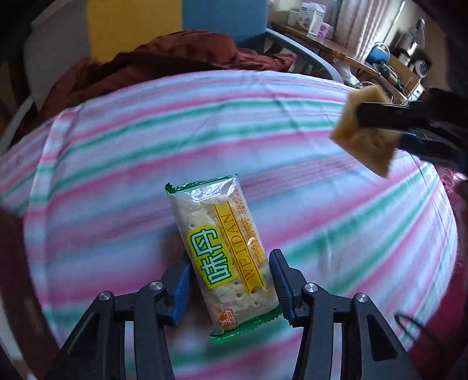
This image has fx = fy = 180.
Is the small packet too wide for gripper fingers that max out at 90 mm? -> No.
Would a robot that picked up the dark red garment near [187, 60] and carried it to the small packet need to move it farther from the camera or closer to the camera? -> Closer.
quick one: in the image, would the small packet go down or up to get to the dark red garment near [187, 60]? -> Up.
